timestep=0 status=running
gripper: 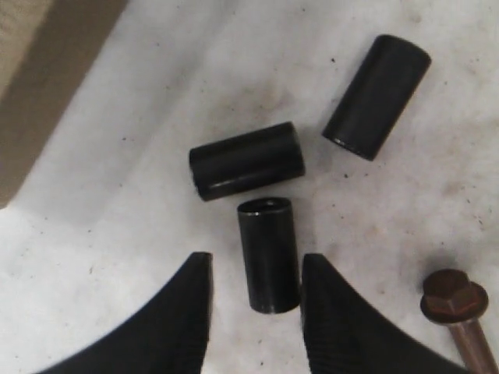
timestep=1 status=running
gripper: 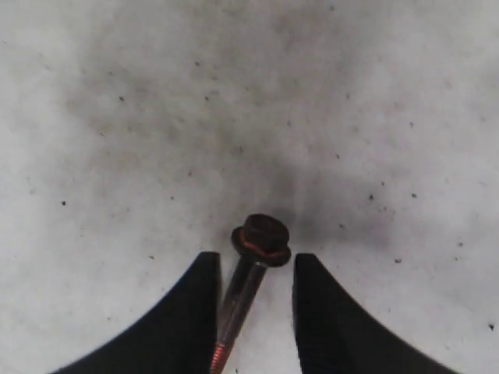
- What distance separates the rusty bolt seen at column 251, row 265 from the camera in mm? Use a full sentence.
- The rusty bolt seen at column 251, row 265 has a depth from the camera of 122 mm.
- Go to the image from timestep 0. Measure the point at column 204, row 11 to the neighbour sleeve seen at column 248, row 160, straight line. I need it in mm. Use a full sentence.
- Measured in 3D, the distance from the point at column 204, row 11 to the neighbour sleeve seen at column 248, row 160 is 52 mm.
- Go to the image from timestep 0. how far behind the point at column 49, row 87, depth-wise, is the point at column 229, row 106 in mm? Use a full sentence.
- The offset in depth of the point at column 229, row 106 relative to the point at column 49, row 87 is 22 mm.
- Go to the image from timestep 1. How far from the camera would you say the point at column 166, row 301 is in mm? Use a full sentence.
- The range from the camera to the point at column 166, row 301 is 85 mm.
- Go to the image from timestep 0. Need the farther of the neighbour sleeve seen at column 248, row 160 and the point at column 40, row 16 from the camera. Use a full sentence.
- From the camera's viewpoint, the farther of the neighbour sleeve seen at column 248, row 160 and the point at column 40, row 16 is the neighbour sleeve seen at column 248, row 160.
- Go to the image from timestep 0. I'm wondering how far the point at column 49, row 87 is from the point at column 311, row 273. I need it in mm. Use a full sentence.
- The point at column 311, row 273 and the point at column 49, row 87 are 93 mm apart.
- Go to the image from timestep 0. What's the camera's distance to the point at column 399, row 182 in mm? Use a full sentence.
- From where the picture was taken, the point at column 399, row 182 is about 135 mm away.
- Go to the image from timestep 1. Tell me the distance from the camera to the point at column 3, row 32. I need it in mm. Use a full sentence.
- Seen from the camera, the point at column 3, row 32 lies at a depth of 139 mm.
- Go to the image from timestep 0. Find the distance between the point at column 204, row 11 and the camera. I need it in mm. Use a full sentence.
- The point at column 204, row 11 sits 128 mm from the camera.
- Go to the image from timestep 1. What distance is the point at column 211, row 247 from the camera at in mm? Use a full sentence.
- The range from the camera to the point at column 211, row 247 is 145 mm.
